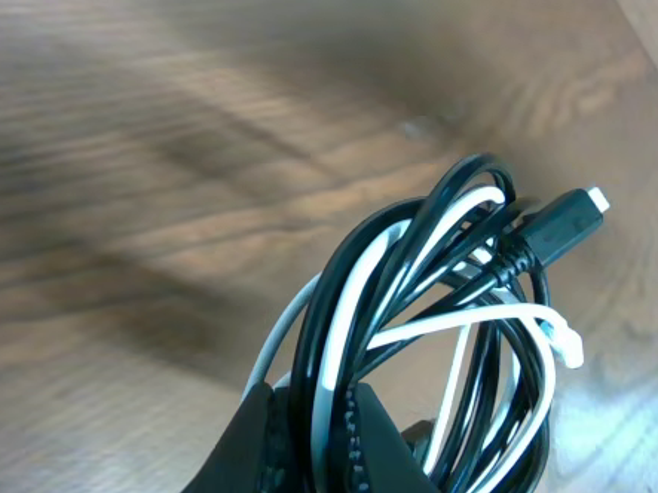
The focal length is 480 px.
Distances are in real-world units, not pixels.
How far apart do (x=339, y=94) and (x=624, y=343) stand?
1.064 ft

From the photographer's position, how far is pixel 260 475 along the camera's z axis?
0.06 meters

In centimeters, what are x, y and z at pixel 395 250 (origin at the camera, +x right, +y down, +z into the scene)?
(1.4, 0.1, 9.9)

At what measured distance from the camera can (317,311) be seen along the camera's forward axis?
0.299ft

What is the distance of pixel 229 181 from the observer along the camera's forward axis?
0.870 ft

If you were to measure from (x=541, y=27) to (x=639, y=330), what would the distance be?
33.6 centimetres

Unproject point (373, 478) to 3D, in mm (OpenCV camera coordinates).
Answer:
(6, 29, 61)

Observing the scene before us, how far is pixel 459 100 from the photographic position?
40.7 cm

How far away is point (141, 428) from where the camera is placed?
0.20 meters

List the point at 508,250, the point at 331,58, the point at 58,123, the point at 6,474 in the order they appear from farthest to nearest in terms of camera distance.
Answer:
the point at 331,58, the point at 58,123, the point at 6,474, the point at 508,250

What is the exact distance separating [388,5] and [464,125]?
0.12 meters

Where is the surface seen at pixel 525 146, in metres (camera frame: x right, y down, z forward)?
(0.176, -0.091, 0.438)

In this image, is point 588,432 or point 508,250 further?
point 588,432

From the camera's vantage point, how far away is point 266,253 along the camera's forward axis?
0.26 metres

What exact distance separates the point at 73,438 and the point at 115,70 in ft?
0.59

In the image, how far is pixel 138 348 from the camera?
0.703ft

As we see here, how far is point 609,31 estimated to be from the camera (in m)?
0.64

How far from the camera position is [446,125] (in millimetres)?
386

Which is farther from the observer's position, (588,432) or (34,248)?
(588,432)

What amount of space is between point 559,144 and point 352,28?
24.3 cm

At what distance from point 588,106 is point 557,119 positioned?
7.8 centimetres

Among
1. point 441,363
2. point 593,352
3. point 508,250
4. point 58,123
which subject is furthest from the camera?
point 593,352

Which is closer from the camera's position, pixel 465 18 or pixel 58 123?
pixel 58 123
